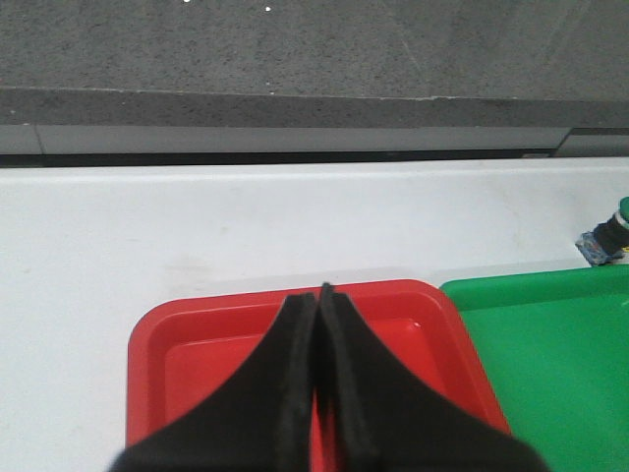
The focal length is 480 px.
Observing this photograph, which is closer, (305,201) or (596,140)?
(305,201)

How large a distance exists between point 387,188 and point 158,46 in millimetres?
275

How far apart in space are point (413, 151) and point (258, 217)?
0.700 ft

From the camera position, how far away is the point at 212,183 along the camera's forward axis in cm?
49.3

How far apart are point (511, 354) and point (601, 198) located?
0.28m

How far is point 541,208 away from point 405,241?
186mm

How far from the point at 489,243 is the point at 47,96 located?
17.29 inches

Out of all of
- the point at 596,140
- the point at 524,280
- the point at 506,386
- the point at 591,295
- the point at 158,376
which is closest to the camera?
the point at 158,376

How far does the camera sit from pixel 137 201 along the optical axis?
0.46 m

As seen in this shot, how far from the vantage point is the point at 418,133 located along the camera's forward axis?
1.780 feet

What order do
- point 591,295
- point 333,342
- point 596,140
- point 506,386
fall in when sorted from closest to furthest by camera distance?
1. point 333,342
2. point 506,386
3. point 591,295
4. point 596,140

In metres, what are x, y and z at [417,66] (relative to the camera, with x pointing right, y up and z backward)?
(0.110, 0.160, -0.523)

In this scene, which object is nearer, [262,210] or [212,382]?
[212,382]

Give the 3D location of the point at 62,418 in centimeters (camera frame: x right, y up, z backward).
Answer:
(-17.3, -14.0, -33.3)

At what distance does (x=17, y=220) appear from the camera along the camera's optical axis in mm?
424

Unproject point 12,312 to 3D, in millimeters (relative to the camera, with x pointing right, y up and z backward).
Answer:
(-232, -75, -372)

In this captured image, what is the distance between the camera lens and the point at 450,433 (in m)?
0.06

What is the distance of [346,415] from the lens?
7.0 cm

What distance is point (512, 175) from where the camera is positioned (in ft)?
1.94

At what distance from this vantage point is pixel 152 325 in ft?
1.16

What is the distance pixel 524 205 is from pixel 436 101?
171 mm

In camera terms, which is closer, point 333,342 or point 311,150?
point 333,342

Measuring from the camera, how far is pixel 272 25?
524 mm
